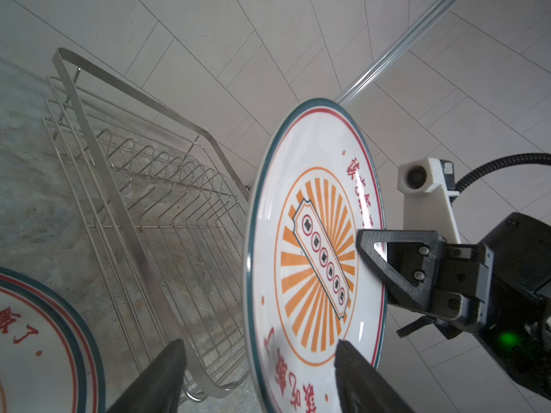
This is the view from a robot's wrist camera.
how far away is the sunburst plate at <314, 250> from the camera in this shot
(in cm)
14 cm.
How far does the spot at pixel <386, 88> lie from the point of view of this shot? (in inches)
32 in.
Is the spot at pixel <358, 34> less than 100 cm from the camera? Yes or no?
Yes.
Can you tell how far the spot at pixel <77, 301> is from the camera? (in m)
0.21 m.
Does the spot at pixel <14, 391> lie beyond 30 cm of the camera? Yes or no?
No.
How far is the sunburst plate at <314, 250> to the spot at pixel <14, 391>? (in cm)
22 cm.
